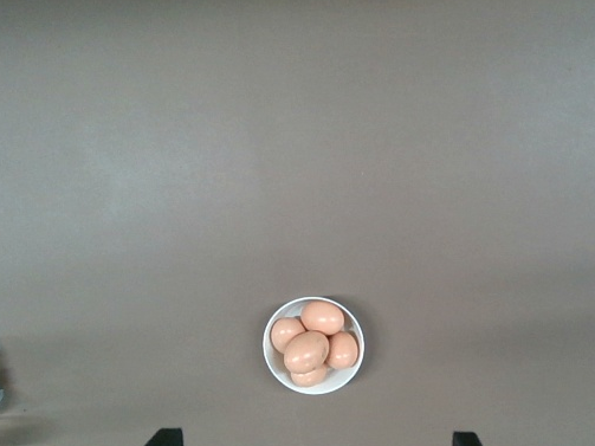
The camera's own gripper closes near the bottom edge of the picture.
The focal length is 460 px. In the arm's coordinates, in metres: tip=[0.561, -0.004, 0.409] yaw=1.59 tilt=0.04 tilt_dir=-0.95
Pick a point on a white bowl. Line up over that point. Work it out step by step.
White bowl: at (337, 379)
Spot straight below the gripper: (351, 276)
Gap right in the image ≈ -0.016 m
Gap up in the image ≈ -0.119 m
Image right, in the arm's axes = (cos(yaw), sin(yaw)) = (cos(1.59), sin(1.59)) = (-0.019, 1.000)
Image up, in the arm's axes = (-sin(yaw), cos(yaw)) = (-1.000, -0.019)
Move = gap right * image right + gap up * image up = -0.016 * (-0.019, 1.000) + (-0.119) * (-1.000, -0.019) = (0.119, -0.014) m
Target = tip + move = (0.561, -0.004) + (0.119, -0.014) = (0.680, -0.018) m
Length of the move = sqrt(0.119^2 + (-0.014)^2) = 0.120 m
Lined up already (within 0.02 m)? 0.120 >= 0.02, so no
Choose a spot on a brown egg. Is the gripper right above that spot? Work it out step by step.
Brown egg: at (305, 353)
Spot straight below the gripper: (351, 276)
Gap right in the image ≈ -0.049 m
Gap up in the image ≈ -0.075 m
Image right, in the arm's axes = (cos(yaw), sin(yaw)) = (cos(1.59), sin(1.59)) = (-0.019, 1.000)
Image up, in the arm's axes = (-sin(yaw), cos(yaw)) = (-1.000, -0.019)
Move = gap right * image right + gap up * image up = -0.049 * (-0.019, 1.000) + (-0.075) * (-1.000, -0.019) = (0.076, -0.048) m
Target = tip + move = (0.561, -0.004) + (0.076, -0.048) = (0.637, -0.052) m
Length of the move = sqrt(0.076^2 + (-0.048)^2) = 0.090 m
Lined up (within 0.02 m)? 0.090 >= 0.02, so no
